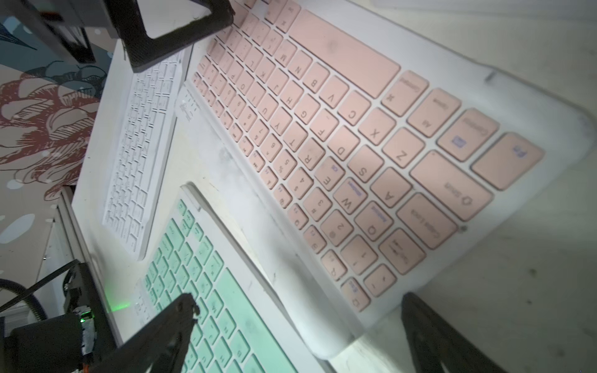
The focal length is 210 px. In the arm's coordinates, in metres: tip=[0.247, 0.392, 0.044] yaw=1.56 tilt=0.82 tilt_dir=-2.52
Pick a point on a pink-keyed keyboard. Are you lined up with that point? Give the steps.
Pink-keyed keyboard: at (382, 163)
Where the gripper would land if it went straight down: (326, 287)
Gap right in the image ~ 0.034 m
Gap up in the image ~ 0.062 m
Image right, in the arm's axes = (cos(yaw), sin(yaw)) = (cos(1.56), sin(1.56)) = (0.011, 1.000)
Image up, in the arm's axes = (-sin(yaw), cos(yaw)) = (-1.000, 0.011)
Move = gap right * image right + gap up * image up = 0.034 * (0.011, 1.000) + 0.062 * (-1.000, 0.011) = (-0.062, 0.035) m
Goal = tip + move = (0.247, 0.392) + (-0.062, 0.035) = (0.185, 0.427) m
Length of the move = sqrt((-0.062)**2 + 0.035**2) = 0.071 m
Lined up (within 0.02 m)? 0.071 >= 0.02, so no
